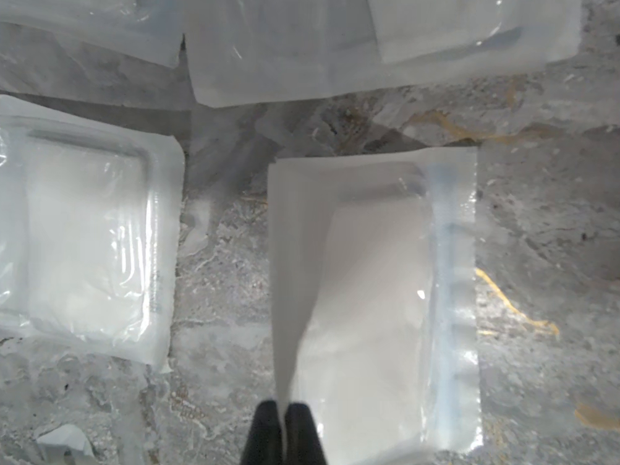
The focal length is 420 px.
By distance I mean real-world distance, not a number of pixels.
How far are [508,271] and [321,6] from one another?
103mm

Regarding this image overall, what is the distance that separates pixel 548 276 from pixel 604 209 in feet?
0.086

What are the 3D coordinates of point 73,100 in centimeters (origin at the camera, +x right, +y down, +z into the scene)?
(-8.8, -4.6, 14.6)

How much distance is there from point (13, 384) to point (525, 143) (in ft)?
0.775

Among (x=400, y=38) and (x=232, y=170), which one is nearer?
(x=400, y=38)

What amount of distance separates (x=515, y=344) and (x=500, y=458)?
47 millimetres

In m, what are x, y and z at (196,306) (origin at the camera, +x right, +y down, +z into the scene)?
(-0.046, 0.027, 0.168)

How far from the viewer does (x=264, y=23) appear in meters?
0.130

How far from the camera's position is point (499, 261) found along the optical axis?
0.146 m

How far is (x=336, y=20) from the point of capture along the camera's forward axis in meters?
0.127

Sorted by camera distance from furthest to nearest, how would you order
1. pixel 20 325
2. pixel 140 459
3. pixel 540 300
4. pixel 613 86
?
pixel 140 459
pixel 20 325
pixel 540 300
pixel 613 86

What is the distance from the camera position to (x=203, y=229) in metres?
0.156

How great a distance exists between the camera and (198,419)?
0.612ft

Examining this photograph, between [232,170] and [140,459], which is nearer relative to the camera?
[232,170]

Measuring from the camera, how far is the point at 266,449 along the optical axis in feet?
0.271

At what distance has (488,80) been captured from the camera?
12.8cm

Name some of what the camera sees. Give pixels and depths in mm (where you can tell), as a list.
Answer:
- marble table (604,230): 139 mm
- held packet (372,309)

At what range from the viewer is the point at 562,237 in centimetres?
14.1
